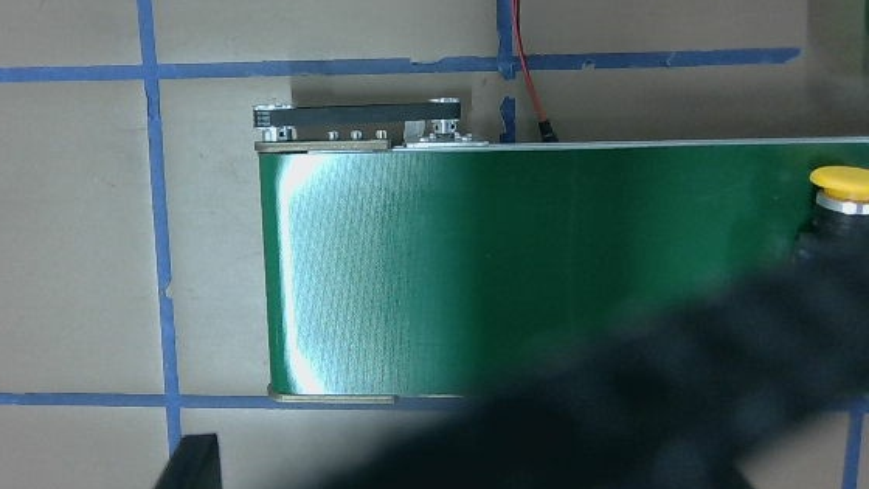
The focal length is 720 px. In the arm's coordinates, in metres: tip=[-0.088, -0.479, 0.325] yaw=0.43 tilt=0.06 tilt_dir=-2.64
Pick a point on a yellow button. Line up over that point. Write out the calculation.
Yellow button: at (843, 183)
Going straight down, the gripper lands at: (429, 232)
Gap right in the picture ≈ 0.225 m
Gap up in the picture ≈ 0.027 m
Picture right, in the arm's axes = (cos(yaw), sin(yaw)) = (cos(0.43), sin(0.43)) = (0.909, 0.417)
Picture up, in the arm's axes = (-sin(yaw), cos(yaw)) = (-0.417, 0.909)
Move = gap right × picture right + gap up × picture up = 0.225 × (0.909, 0.417) + 0.027 × (-0.417, 0.909) = (0.193, 0.118) m
Target = tip + move = (-0.088, -0.479) + (0.193, 0.118) = (0.105, -0.361) m
Distance to move = √(0.193² + 0.118²) = 0.226 m
Already lined up (within 0.02 m)? 0.226 ≥ 0.02, so no
